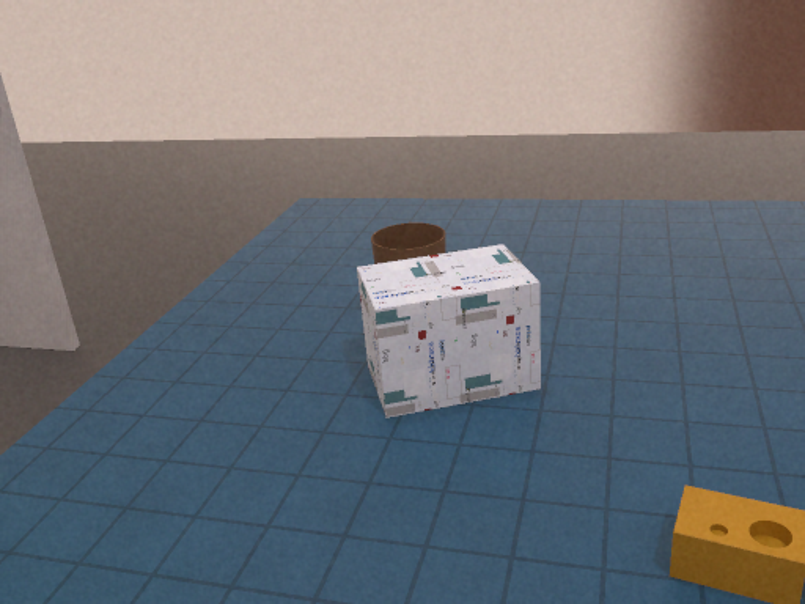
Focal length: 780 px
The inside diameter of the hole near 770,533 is 2.2 cm.
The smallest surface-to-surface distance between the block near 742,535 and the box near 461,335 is 18.2 cm.
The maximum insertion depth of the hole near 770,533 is 1.1 cm.
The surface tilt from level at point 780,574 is 90 deg.
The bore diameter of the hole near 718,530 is 1.0 cm.
